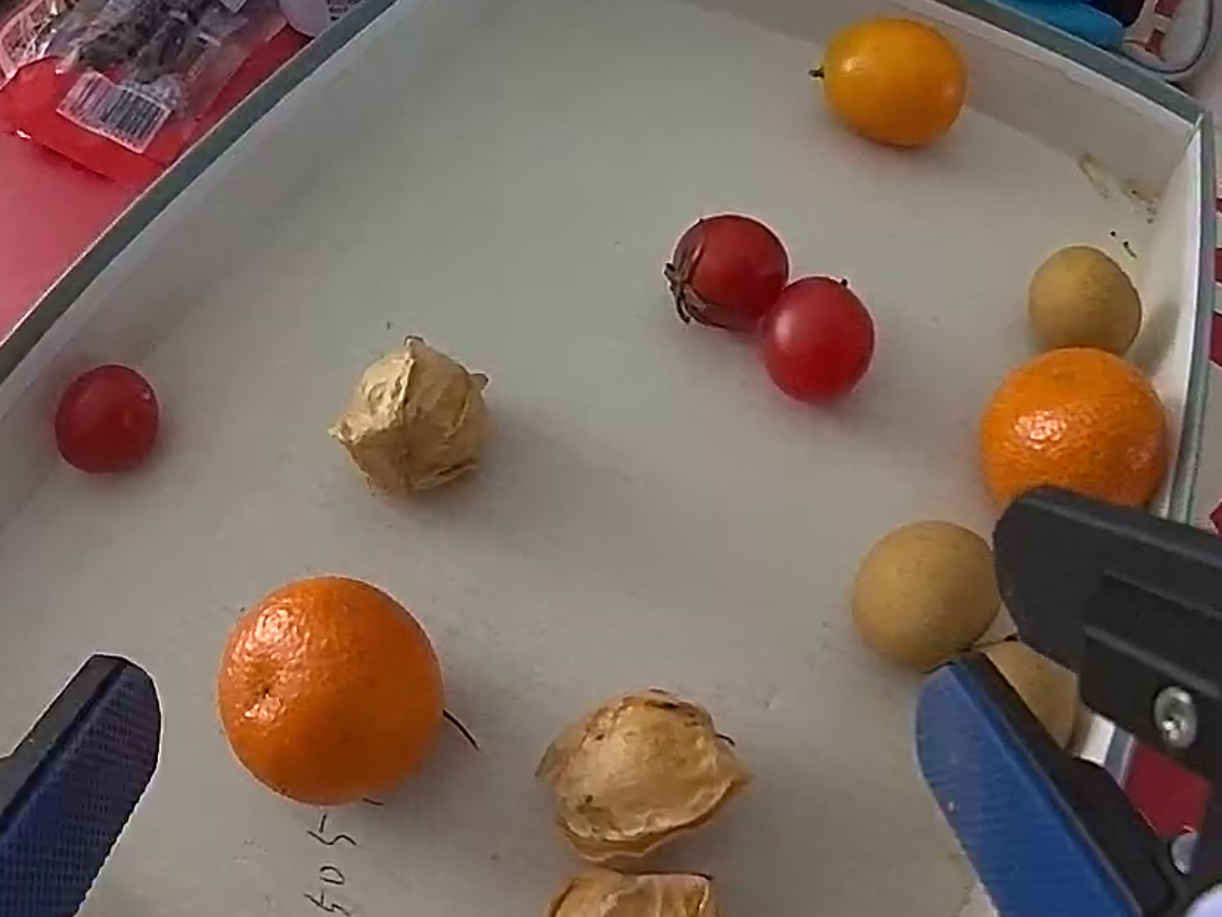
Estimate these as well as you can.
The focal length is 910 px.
1. To crop the mandarin near (329, 687) out of the photo while keeping the yellow-orange citrus, which edge should you trim from: bottom or top?
(A) bottom (B) top
A
2. If I tell someone standing where the camera is to look left of the single cherry tomato near (106, 415) to find the husked physalis, is that correct advice?
(A) no (B) yes
A
3. If the image were wrongly displayed as its mirror image, which way would one look from the yellow-orange citrus to find the mandarin near (329, 687), left or right?
(A) left (B) right
B
4. Drawing a vertical divider line midway between the single cherry tomato near (106, 415) and the yellow-orange citrus, which side of it is the single cherry tomato near (106, 415) on, left or right?
(A) right (B) left
B
5. Going by the picture, should the husked physalis be shifted right or left to make it more off-centre?
(A) left (B) right
A
6. If a level laser beam moves downward across the image from its top, which of the husked physalis or the mandarin near (329, 687) does it cross first?
(A) the mandarin (B) the husked physalis
B
